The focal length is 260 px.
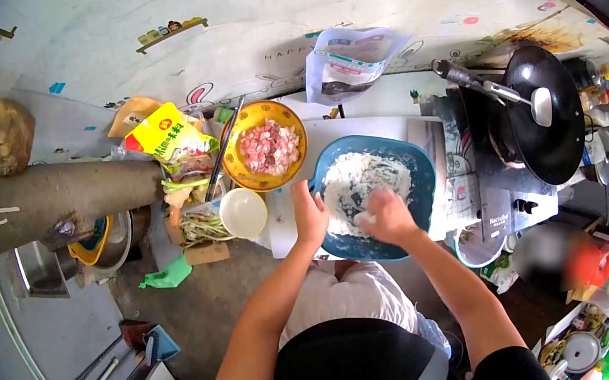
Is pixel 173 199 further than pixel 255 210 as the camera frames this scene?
No

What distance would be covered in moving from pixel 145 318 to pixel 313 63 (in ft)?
6.326

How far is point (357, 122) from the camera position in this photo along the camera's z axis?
1.853 ft

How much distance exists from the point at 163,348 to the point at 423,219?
1812 millimetres

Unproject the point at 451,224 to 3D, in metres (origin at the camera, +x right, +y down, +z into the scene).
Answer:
(0.386, 0.090, 0.596)

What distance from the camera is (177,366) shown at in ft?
4.862

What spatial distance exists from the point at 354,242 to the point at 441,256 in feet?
0.740

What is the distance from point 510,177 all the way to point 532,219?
0.159 meters

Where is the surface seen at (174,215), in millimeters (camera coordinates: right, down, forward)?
(-298, 55, 530)

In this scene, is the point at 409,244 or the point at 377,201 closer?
the point at 409,244

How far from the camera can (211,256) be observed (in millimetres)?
1162

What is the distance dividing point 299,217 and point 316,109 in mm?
267

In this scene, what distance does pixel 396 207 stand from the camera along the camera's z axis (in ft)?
1.552

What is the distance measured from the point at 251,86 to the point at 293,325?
0.478m

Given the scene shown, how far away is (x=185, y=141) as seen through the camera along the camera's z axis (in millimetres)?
453

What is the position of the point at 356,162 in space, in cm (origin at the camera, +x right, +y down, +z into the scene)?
(11.6, -6.2, 56.8)

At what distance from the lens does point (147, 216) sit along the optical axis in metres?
0.829

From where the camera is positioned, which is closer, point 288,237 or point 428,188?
point 428,188

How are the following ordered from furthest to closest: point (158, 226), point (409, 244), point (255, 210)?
1. point (158, 226)
2. point (255, 210)
3. point (409, 244)

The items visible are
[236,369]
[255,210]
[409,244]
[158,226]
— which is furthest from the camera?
[158,226]

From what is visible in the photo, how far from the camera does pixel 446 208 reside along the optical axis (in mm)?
596

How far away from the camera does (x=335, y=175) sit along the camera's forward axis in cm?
57.3

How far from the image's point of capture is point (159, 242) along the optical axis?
101.1 cm
